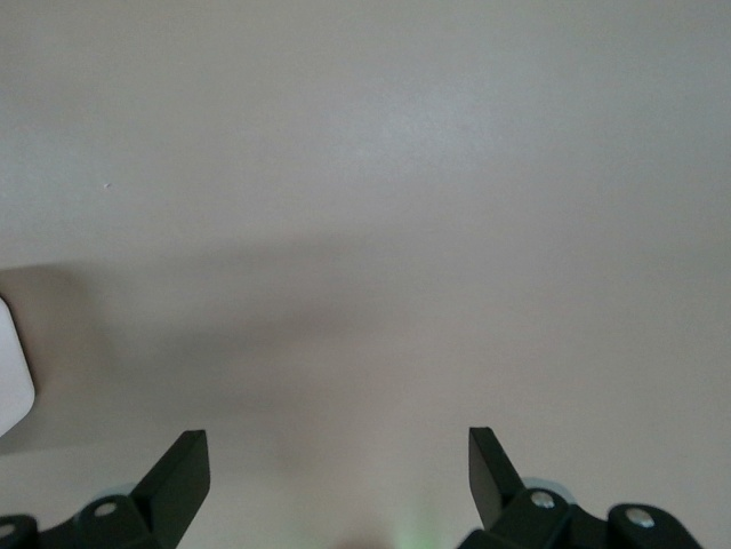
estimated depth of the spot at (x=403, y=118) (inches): 21.4
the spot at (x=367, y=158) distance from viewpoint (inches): 21.8
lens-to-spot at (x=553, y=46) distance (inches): 20.9
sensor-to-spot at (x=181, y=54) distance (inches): 20.5
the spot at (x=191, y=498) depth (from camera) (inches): 5.4
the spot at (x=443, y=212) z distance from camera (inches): 22.4
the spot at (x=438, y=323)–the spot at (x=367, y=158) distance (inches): 9.3
